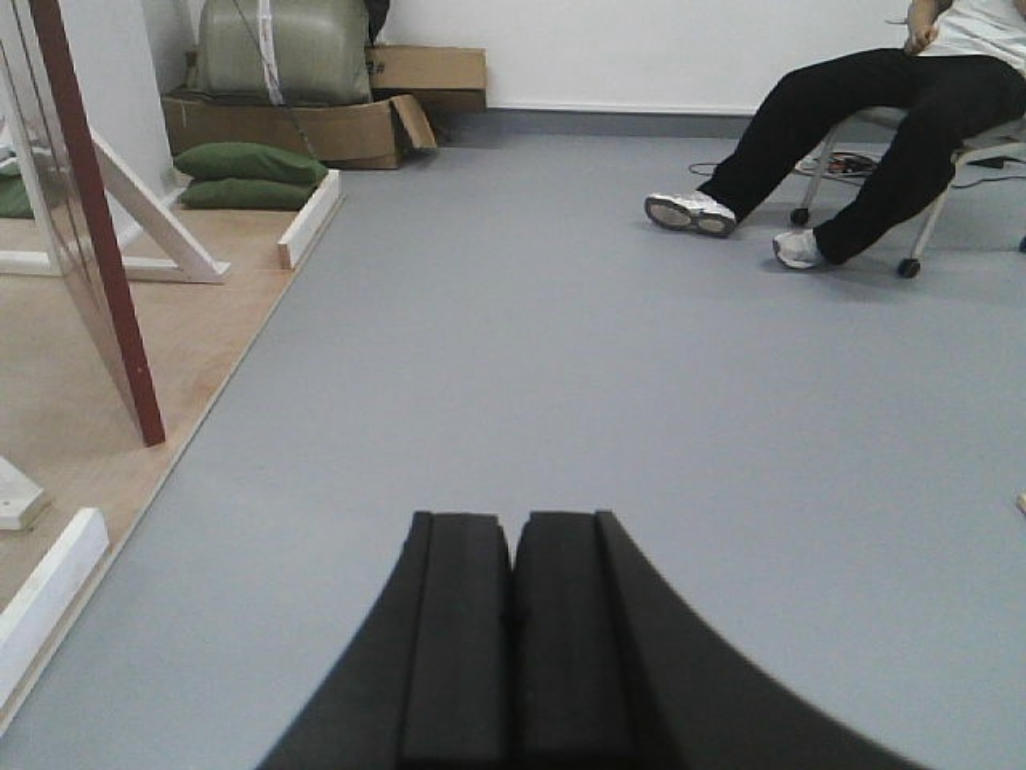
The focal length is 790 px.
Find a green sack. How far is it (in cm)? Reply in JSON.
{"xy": [218, 159], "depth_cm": 260.5}
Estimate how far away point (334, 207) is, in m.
2.714
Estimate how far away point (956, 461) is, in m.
1.606
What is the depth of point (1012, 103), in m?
2.115
